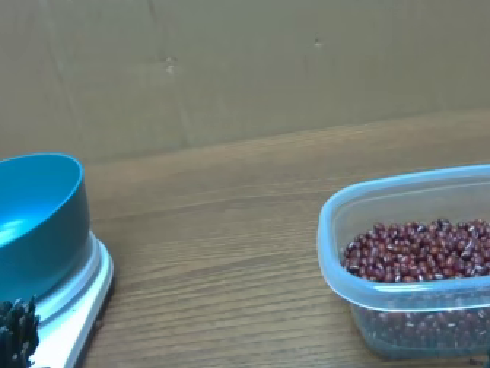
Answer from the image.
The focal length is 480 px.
How far to the left or right of where the gripper is pointing is the white scale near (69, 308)?
=> 0.149m left
how much further does the gripper need to advance to be level with the white scale
=> 0.198m
The gripper needs to line up with the bowl near (422, 320); what side-to-side move does that take?
=> 0.083m right
Advance the TCP 0.2m along its approach direction: would it remain short of the bowl near (422, 320)? (Y/N)
=> N
